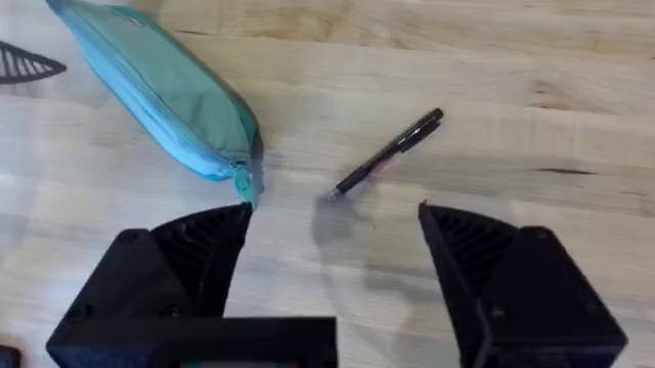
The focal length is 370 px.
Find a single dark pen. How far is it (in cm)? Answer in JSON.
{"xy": [390, 151], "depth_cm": 37.1}
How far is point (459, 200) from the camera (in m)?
0.37
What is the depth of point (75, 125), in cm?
42.4
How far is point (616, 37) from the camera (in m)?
0.35
